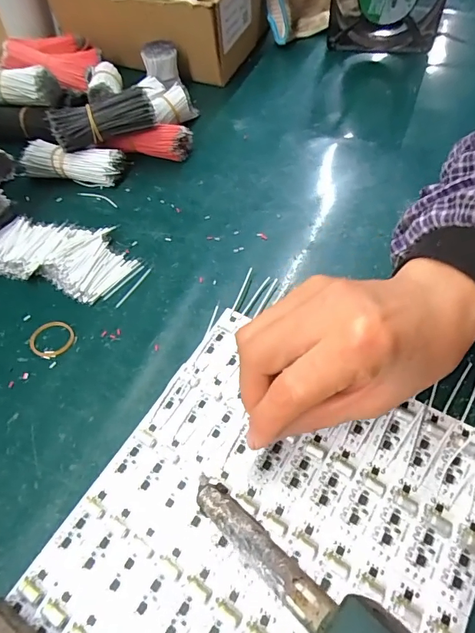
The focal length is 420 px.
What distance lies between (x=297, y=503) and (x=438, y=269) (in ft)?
0.489

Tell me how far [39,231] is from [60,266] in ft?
0.155

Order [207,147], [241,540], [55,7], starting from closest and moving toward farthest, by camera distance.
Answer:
[241,540], [207,147], [55,7]

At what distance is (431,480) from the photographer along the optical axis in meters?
0.234

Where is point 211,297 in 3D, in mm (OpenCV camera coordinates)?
(-20, -14, 319)

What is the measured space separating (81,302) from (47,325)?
0.030 meters

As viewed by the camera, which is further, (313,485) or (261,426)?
(313,485)

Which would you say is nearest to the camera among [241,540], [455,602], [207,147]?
[241,540]

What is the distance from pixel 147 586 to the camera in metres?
0.215

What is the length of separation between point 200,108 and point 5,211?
227 millimetres

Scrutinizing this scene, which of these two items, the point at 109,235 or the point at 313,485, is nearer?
the point at 313,485

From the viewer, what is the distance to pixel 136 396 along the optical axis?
277 mm

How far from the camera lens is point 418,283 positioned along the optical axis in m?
0.221

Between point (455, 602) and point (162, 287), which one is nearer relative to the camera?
point (455, 602)

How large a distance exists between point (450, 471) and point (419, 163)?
272 mm

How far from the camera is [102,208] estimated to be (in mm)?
387

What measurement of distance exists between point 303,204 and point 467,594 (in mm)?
289

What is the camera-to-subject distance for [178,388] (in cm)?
27.6

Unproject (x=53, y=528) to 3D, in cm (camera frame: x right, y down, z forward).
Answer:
(-10.1, 11.7, 23.3)

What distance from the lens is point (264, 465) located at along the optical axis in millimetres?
245

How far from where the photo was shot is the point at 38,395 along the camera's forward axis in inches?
11.16

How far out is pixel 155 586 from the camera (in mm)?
214

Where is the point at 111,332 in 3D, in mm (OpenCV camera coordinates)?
(-92, 11, 309)
